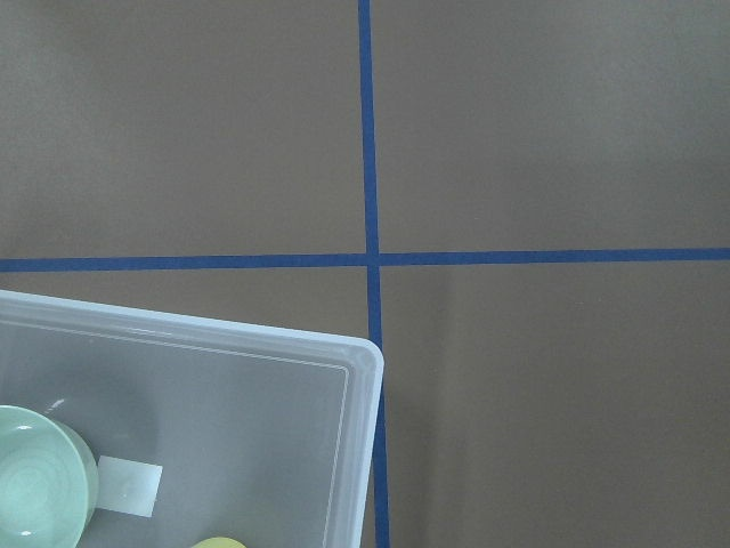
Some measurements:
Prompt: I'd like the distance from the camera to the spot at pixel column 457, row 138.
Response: 43.7 cm.

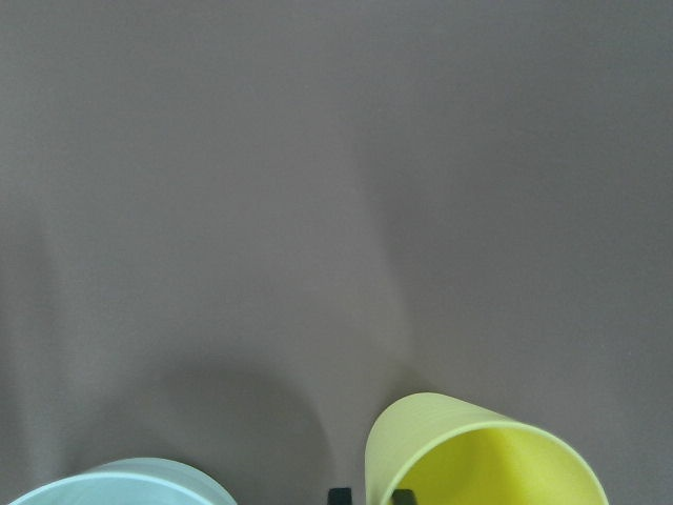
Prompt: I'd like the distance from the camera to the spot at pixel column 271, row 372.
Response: 22.1 cm.

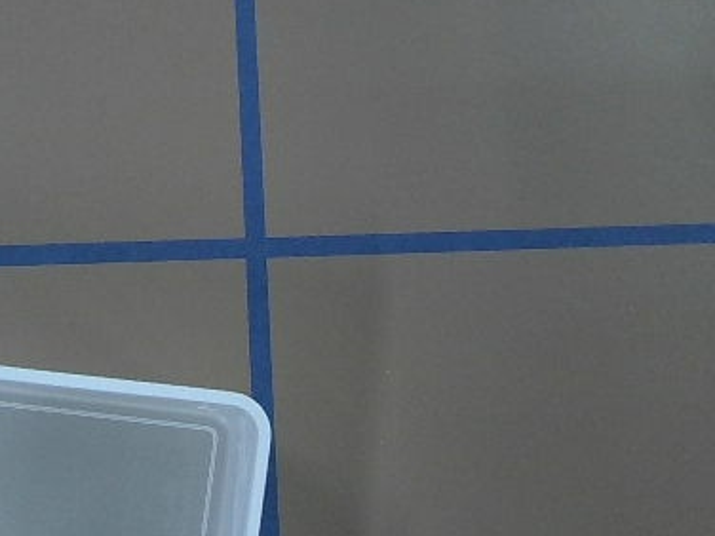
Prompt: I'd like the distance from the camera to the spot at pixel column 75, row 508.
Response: 38.6 cm.

